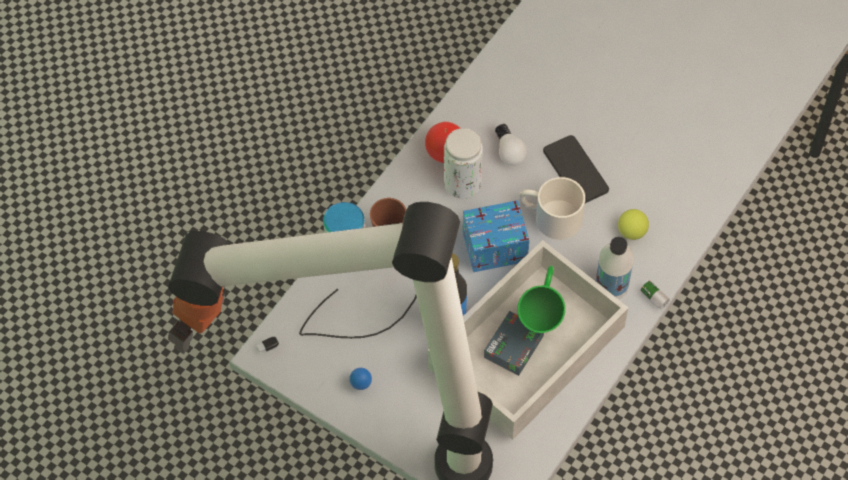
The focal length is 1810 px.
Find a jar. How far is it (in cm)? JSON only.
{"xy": [463, 163], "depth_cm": 326.2}
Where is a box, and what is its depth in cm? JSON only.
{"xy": [495, 236], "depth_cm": 323.8}
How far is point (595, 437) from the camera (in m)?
4.063
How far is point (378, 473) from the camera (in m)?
4.024
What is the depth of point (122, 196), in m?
4.389
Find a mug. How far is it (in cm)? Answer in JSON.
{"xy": [542, 306], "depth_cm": 319.0}
